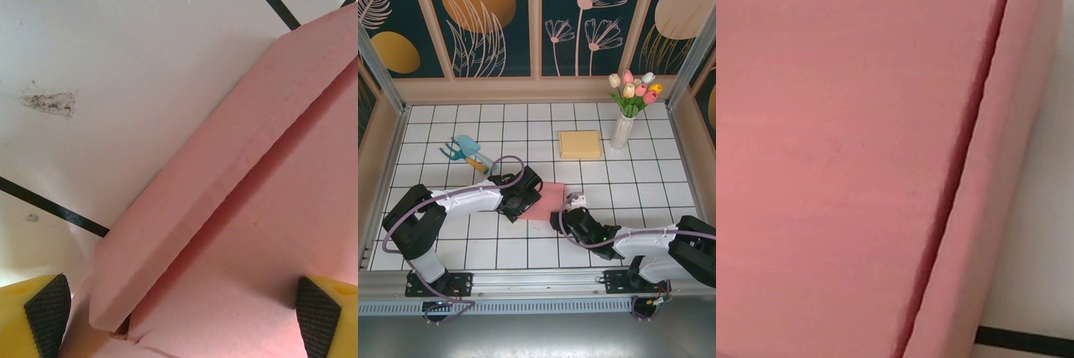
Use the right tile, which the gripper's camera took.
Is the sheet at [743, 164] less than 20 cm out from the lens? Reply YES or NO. YES
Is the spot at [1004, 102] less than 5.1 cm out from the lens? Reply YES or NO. NO
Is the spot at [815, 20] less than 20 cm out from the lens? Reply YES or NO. YES
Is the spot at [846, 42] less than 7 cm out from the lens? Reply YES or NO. NO
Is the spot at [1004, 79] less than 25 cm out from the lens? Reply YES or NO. YES
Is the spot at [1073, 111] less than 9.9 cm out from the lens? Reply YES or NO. NO
